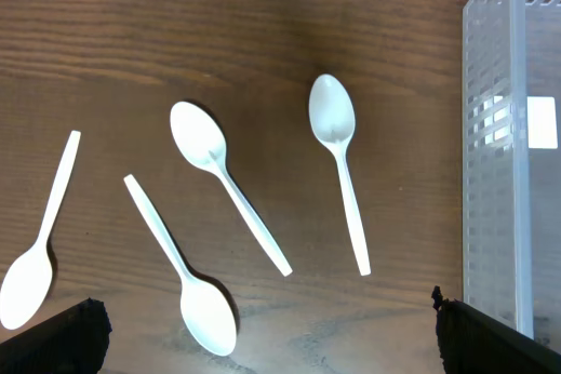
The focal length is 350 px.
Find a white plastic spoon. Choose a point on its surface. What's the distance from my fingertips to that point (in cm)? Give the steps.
Where the fingertips would meet: at (265, 319), depth ≈ 9.5 cm
White plastic spoon: at (332, 112), depth ≈ 29.4 cm
Ahead = object depth - fingertip depth = 29.4 - 9.5 = 19.9 cm
Right of the fingertips ≈ 5.4 cm
Down from the fingertips ≈ -10.3 cm
Distance = sqrt(ahead^2 + right^2 + down^2) = sqrt(19.9^2 + 5.4^2 + (-10.3)^2) = 23.0 cm
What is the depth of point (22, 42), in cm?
31.9
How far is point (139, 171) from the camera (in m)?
0.305
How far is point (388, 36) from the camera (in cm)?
31.2
